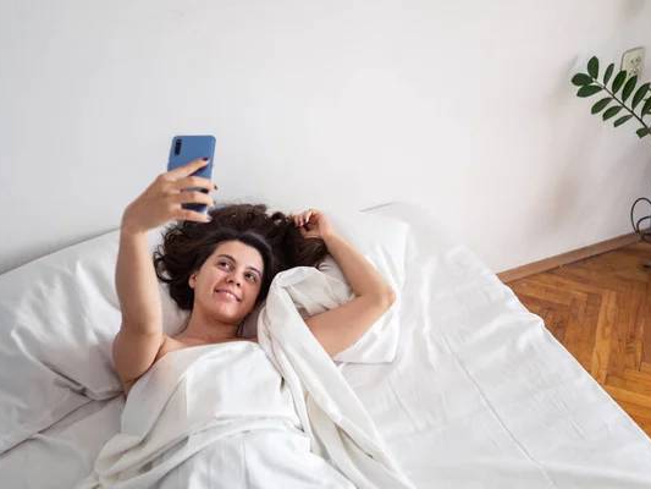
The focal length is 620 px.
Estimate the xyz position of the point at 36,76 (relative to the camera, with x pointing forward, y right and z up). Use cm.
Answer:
(119, -55, 32)

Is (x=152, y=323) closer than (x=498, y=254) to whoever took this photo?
Yes

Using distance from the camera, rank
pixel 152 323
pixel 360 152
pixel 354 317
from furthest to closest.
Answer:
pixel 360 152, pixel 354 317, pixel 152 323

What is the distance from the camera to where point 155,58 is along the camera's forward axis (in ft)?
4.13

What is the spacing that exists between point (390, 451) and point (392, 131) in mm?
841

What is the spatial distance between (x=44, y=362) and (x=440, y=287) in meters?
0.85

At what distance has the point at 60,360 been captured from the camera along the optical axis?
116 centimetres

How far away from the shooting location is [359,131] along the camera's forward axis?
157cm

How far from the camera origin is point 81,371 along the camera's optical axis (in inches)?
46.1

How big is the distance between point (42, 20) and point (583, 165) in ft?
5.21

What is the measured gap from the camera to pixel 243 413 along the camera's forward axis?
1050mm

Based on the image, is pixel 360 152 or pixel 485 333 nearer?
pixel 485 333

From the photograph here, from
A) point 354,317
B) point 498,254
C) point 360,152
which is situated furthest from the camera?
point 498,254

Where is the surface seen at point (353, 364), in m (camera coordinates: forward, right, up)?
(1.29, 0.06, -0.25)

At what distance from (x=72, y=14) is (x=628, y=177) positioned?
179 cm

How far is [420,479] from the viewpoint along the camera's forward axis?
1063 mm

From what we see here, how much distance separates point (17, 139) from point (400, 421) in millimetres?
926

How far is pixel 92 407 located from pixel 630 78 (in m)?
1.61

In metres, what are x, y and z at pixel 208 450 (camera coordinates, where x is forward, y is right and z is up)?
(1.01, -0.19, -0.33)

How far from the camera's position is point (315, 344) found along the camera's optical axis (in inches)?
47.2

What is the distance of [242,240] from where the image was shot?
1.31 m

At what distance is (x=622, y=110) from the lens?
6.28 feet

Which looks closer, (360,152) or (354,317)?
(354,317)
